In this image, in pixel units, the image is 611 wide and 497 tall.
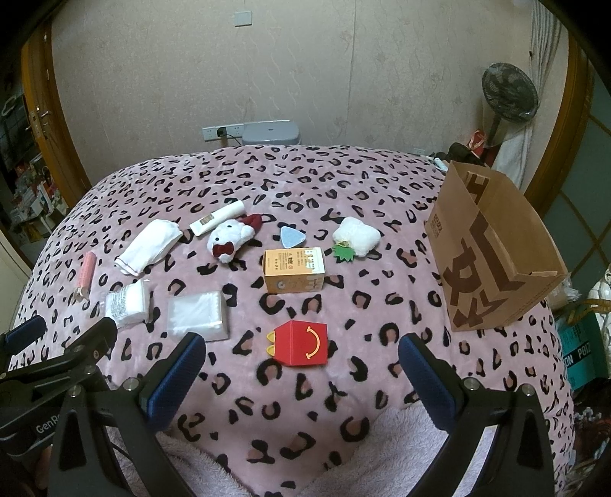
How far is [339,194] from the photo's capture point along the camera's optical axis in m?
0.477

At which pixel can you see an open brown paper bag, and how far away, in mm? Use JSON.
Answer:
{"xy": [492, 249], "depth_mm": 205}

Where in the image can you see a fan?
[510,93]

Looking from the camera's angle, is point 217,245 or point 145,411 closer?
point 145,411

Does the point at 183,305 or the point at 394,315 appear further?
the point at 394,315

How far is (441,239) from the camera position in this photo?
0.352 meters

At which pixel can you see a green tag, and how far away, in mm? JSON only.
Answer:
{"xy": [344, 253], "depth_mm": 366}

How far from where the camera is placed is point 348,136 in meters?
1.191

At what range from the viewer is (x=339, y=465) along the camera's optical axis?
7.89 inches

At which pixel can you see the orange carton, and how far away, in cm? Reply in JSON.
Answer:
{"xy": [294, 269], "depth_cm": 30.8}

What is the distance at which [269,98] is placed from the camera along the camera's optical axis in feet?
3.311

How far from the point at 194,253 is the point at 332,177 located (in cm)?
35.5

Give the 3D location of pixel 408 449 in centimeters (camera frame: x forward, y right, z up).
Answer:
(19.9, 13.2, -22.5)

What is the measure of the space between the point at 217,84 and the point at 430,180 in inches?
44.41

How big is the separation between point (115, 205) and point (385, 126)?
52.72 inches

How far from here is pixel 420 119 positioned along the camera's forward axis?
41.45 inches

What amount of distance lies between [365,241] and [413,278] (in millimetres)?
101

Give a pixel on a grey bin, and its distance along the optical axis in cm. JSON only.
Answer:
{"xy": [271, 132], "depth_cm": 96.0}

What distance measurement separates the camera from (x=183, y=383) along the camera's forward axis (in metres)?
0.083

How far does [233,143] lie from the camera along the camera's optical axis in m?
1.207

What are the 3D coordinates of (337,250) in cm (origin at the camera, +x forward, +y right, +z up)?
(37.1, 5.9, 2.2)

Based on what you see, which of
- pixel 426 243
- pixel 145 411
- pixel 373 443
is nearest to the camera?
pixel 145 411

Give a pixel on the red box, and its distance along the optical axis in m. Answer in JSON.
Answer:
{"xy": [301, 342], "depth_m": 0.254}
